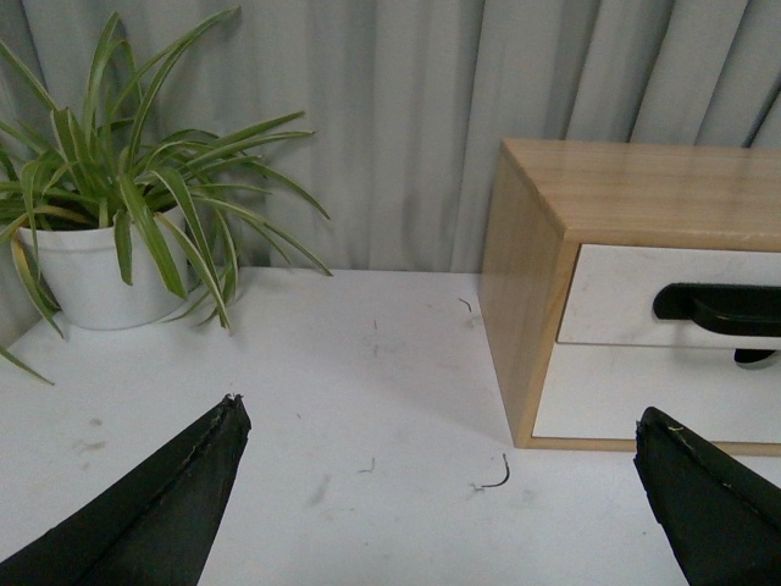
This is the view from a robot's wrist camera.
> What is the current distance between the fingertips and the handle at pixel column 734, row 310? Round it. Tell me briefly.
My estimate: 32 centimetres.
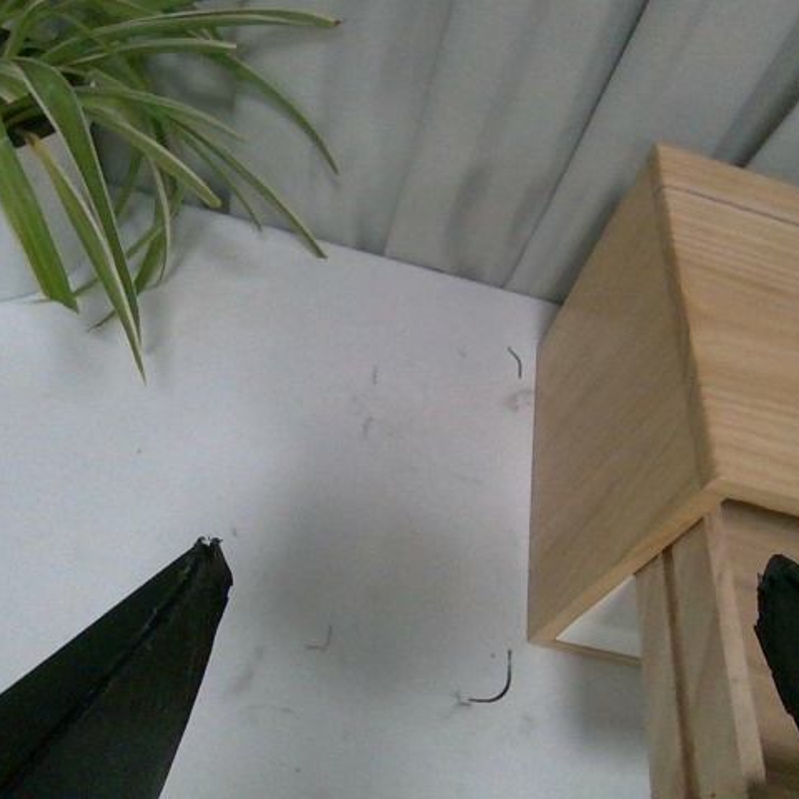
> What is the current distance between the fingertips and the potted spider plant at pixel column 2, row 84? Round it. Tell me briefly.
My estimate: 40 centimetres.
